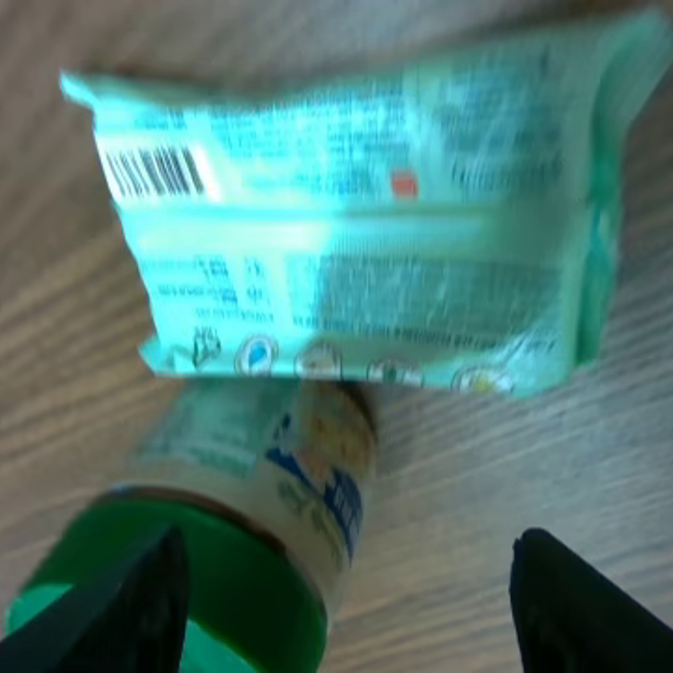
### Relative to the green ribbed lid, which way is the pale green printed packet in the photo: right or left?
right

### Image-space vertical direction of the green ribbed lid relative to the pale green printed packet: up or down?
down

